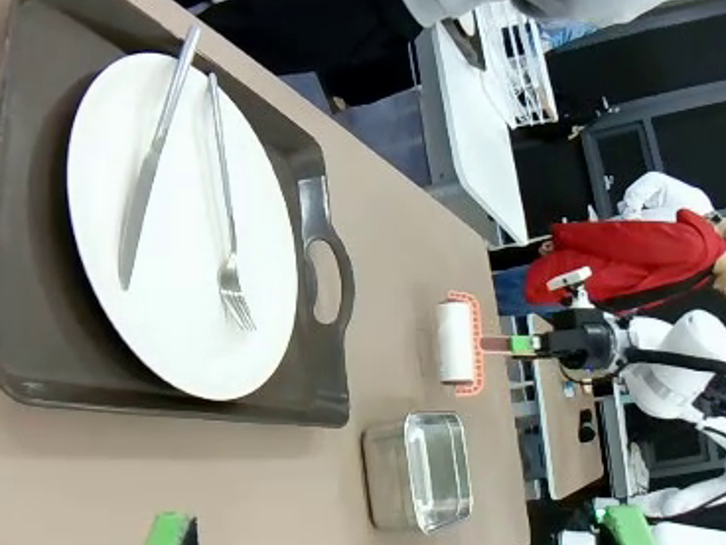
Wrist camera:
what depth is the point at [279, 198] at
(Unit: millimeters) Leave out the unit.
618
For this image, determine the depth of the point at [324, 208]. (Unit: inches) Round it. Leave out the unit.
27
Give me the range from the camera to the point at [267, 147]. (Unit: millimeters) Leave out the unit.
657
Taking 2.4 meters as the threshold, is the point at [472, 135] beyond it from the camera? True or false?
False
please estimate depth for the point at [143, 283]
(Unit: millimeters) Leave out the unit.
454
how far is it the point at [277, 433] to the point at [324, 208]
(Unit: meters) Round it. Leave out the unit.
0.23
